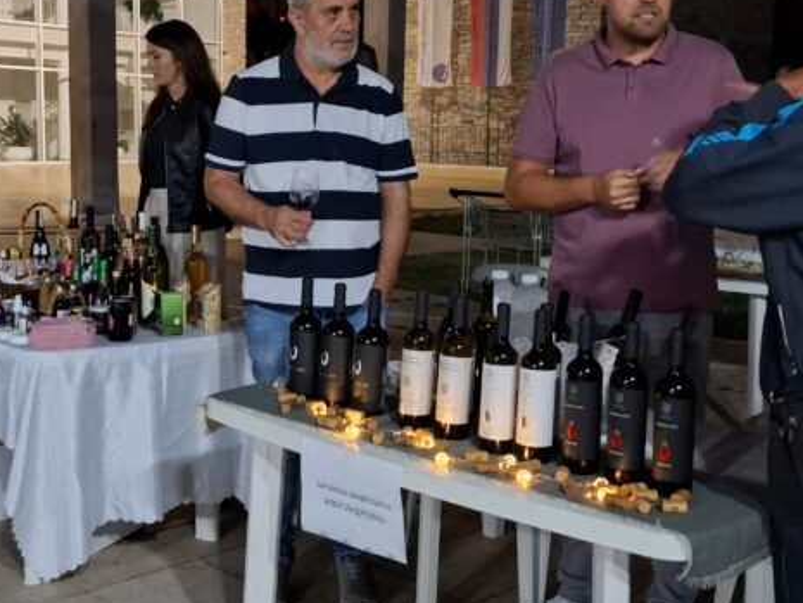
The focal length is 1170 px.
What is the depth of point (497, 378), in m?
2.380
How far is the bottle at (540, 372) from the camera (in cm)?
234.4
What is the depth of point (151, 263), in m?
3.788
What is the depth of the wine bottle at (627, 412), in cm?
220.1
